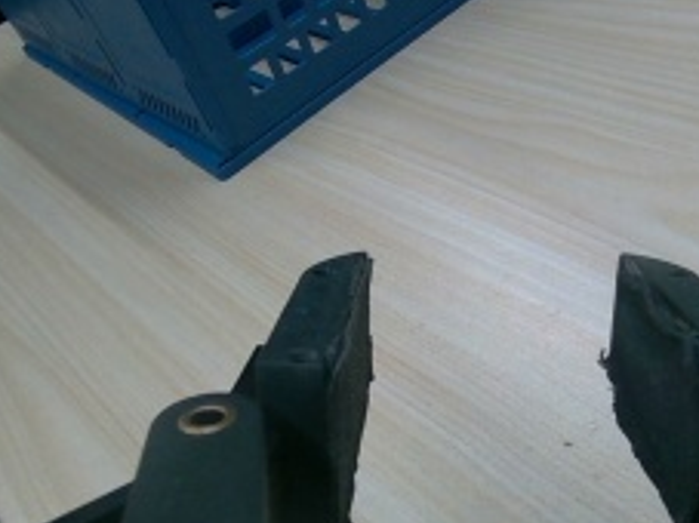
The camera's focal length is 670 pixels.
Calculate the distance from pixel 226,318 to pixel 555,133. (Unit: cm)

Approx. 14.4 centimetres.

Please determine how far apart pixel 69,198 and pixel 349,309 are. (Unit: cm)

Approx. 27.6 centimetres.

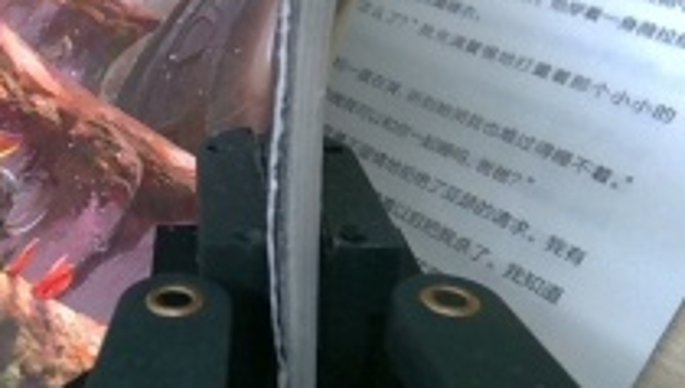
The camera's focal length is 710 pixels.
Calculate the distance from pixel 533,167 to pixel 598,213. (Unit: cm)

Approx. 1.4 centimetres.

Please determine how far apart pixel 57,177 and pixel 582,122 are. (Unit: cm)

Approx. 11.3 centimetres.

